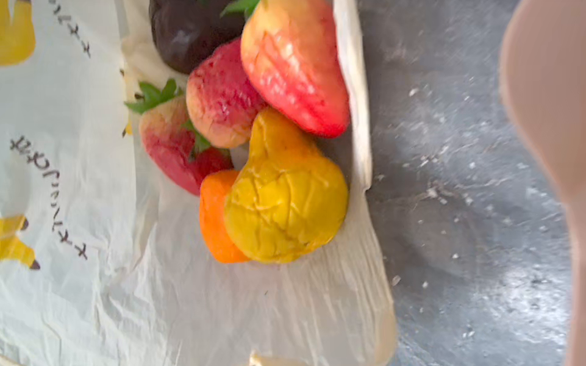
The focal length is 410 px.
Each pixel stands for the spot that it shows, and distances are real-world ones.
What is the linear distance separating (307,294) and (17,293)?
0.491 feet

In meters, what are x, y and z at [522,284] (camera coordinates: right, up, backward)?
(0.104, -0.043, -0.168)

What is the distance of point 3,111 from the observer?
0.274m

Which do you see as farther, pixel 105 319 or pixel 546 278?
pixel 105 319

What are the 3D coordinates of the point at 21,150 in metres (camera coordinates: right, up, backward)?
(-0.151, 0.017, -0.274)

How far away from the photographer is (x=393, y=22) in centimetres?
20.4

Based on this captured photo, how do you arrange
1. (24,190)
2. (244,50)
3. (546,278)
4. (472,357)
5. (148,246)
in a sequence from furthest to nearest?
(148,246)
(24,190)
(244,50)
(472,357)
(546,278)

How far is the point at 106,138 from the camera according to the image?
0.316 meters

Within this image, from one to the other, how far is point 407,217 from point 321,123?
0.066 meters

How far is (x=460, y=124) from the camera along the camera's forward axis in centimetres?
18.2

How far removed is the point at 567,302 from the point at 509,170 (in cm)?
5.8

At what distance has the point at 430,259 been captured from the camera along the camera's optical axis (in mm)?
205

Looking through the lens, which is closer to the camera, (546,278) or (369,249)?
(546,278)

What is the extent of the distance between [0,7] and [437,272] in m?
0.288

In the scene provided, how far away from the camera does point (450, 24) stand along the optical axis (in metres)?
0.180

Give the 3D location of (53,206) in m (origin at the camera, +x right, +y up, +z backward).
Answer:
(-0.137, -0.013, -0.279)

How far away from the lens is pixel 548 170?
0.343ft

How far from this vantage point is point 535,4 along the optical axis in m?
0.094

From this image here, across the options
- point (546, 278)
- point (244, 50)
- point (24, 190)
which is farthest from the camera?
point (24, 190)

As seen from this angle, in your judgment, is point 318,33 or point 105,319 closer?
point 318,33

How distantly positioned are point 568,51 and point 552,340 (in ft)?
0.407

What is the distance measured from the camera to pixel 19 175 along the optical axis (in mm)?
269

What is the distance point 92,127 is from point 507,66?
0.284 metres
